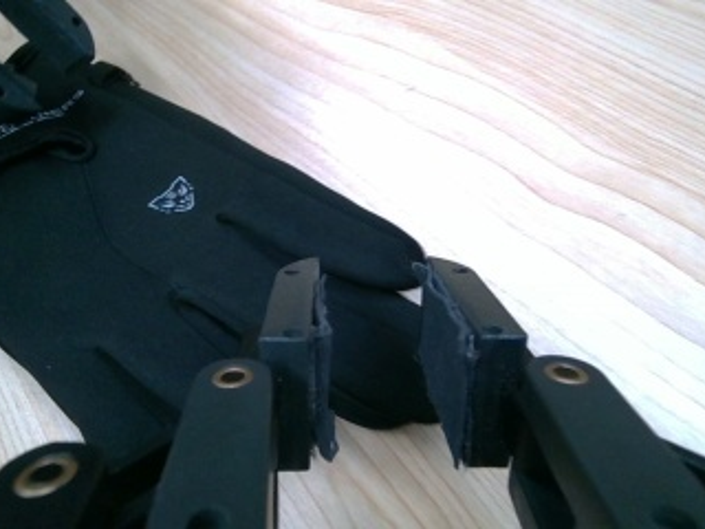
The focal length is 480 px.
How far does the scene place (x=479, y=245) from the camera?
159 millimetres

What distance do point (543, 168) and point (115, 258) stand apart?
0.500 feet

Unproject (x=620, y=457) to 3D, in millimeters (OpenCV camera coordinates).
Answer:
(30, 21, 54)

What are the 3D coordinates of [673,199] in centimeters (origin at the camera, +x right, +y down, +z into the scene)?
(10.4, -2.1, 16.0)

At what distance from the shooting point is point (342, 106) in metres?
0.192

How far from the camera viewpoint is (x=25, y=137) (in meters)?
0.179

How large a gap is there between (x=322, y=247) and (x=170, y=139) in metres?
0.080

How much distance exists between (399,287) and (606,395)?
0.269 feet

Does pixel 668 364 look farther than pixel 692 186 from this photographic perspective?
No

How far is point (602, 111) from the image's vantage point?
0.584ft

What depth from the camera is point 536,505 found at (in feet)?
0.213

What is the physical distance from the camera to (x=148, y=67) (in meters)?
0.216

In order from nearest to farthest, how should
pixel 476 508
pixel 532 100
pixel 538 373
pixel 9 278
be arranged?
pixel 538 373 → pixel 476 508 → pixel 9 278 → pixel 532 100

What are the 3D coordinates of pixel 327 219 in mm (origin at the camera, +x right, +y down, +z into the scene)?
(-9, -15, 162)

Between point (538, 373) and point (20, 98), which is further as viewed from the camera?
point (20, 98)

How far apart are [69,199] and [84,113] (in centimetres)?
3.9

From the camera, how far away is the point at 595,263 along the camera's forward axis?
15.3cm

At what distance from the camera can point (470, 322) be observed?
77mm

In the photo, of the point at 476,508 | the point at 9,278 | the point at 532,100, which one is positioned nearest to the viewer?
the point at 476,508

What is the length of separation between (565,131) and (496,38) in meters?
0.054

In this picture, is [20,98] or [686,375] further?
[20,98]

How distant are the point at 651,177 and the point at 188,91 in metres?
0.183

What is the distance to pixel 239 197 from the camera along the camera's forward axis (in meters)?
0.168
